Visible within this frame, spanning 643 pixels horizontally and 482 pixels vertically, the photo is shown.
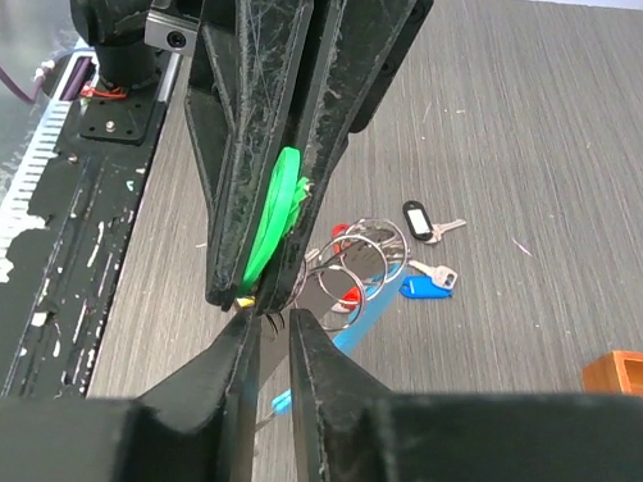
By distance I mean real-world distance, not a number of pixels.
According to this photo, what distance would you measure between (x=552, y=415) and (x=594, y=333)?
1.592 ft

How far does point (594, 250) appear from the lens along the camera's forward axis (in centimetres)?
51.0

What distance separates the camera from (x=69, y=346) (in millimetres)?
396

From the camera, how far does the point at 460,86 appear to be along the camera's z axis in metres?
0.626

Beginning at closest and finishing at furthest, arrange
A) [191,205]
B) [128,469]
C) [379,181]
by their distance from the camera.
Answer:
1. [128,469]
2. [191,205]
3. [379,181]

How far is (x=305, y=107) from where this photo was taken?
11.0 cm

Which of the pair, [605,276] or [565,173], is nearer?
[605,276]

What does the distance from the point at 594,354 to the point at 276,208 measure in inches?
17.17

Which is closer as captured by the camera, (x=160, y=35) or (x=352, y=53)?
(x=352, y=53)

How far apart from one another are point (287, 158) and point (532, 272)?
44.0 cm

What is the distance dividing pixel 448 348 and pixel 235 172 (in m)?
0.368

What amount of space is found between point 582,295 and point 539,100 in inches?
10.35

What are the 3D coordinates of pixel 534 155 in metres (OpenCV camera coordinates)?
(0.233, -0.093, 0.574)

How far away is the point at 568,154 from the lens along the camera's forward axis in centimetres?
58.0

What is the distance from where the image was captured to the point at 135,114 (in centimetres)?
53.4

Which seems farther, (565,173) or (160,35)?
(565,173)

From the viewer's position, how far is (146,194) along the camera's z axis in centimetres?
48.9

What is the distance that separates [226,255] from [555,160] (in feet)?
1.795

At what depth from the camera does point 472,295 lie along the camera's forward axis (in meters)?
0.467

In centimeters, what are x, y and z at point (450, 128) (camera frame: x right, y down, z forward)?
(14.4, -12.6, 58.4)

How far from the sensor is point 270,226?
104mm

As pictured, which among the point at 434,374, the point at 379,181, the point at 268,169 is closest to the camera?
the point at 268,169

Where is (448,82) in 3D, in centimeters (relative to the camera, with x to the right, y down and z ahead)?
(15.3, -19.1, 62.9)
